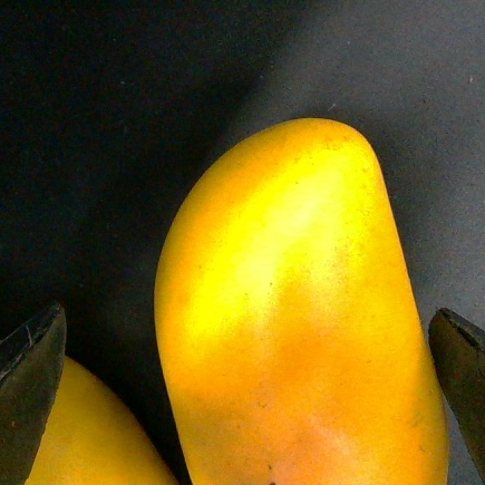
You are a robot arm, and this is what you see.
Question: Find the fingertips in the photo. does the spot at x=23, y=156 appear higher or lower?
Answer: The spot at x=23, y=156 is higher in the photo.

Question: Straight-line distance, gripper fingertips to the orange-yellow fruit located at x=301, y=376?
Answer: 2.1 cm, roughly.

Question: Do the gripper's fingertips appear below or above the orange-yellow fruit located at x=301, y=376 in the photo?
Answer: In the photo, the gripper's fingertips are above the orange-yellow fruit located at x=301, y=376.

